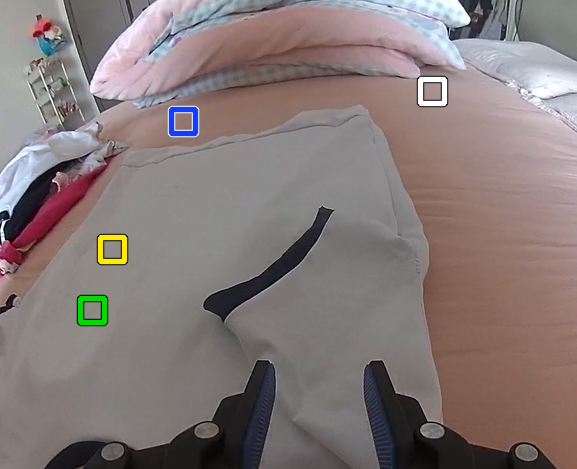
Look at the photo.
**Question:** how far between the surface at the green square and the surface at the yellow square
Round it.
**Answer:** 8 centimetres.

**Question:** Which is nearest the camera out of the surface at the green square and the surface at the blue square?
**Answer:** The surface at the green square.

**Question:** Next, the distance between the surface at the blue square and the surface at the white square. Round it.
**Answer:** 48 centimetres.

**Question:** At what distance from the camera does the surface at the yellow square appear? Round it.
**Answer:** 27 centimetres.

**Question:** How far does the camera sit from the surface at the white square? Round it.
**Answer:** 50 centimetres.

